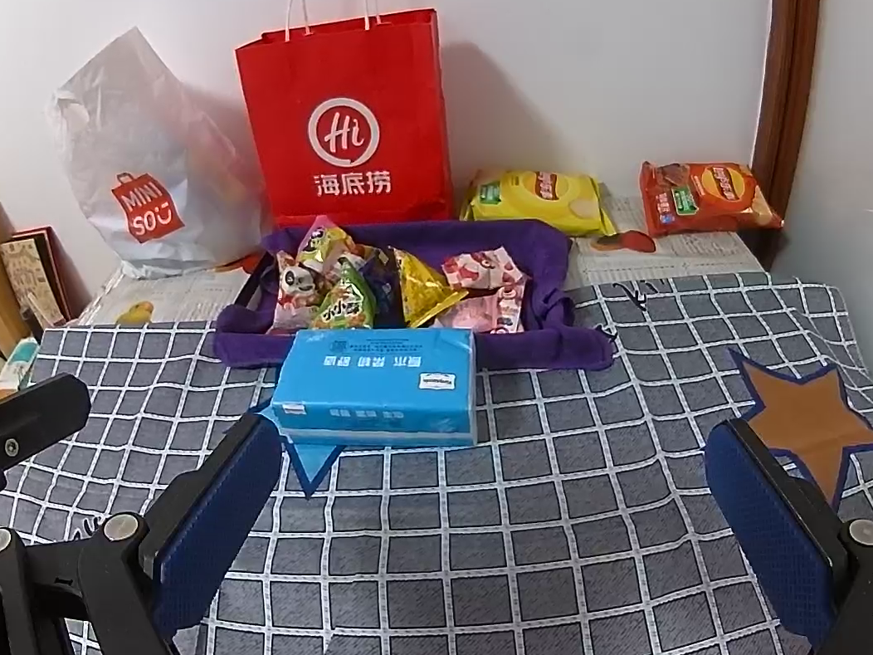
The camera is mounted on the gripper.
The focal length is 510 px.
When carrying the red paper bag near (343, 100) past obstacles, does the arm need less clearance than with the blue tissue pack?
no
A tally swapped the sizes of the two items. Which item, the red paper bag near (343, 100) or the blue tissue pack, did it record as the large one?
the blue tissue pack
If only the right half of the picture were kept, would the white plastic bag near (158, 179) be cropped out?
yes
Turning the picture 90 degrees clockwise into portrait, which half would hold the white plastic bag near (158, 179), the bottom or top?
top
